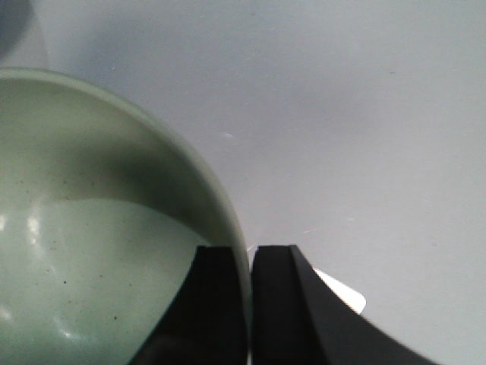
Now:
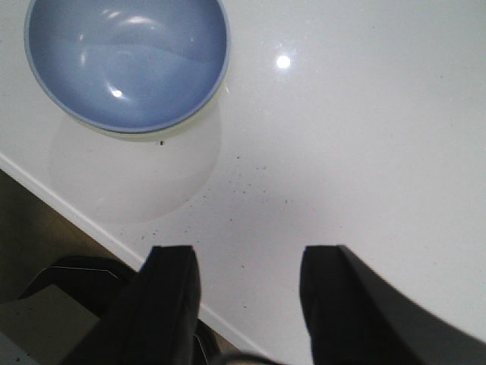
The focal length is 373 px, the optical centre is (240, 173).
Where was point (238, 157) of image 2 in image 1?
hidden
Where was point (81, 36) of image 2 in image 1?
out of view
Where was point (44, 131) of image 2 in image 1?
out of view
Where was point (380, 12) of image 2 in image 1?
[399, 44]
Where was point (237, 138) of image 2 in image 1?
hidden
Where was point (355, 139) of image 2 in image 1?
[375, 259]
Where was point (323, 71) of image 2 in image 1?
[321, 162]
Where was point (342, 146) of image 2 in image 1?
[359, 271]
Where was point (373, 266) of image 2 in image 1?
out of view
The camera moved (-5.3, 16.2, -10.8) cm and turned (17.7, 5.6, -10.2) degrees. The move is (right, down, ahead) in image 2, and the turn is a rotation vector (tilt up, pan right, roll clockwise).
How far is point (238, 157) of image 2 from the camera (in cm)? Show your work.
Same point in image 1: hidden, so can't triangulate
Depth ≈ 31.0 cm
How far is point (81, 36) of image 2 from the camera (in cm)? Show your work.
Same point in image 1: out of view, so can't triangulate
Depth ≈ 29.1 cm
